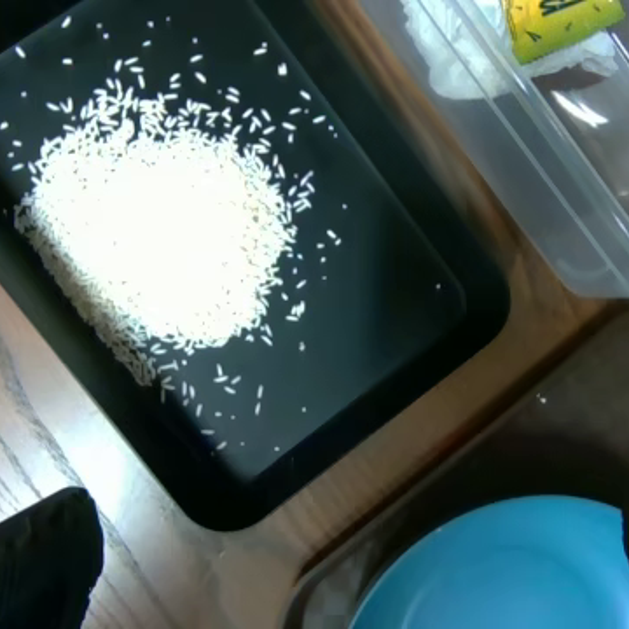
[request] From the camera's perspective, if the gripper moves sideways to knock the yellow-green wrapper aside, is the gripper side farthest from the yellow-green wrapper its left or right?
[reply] Left
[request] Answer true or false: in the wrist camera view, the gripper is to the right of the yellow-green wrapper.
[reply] False
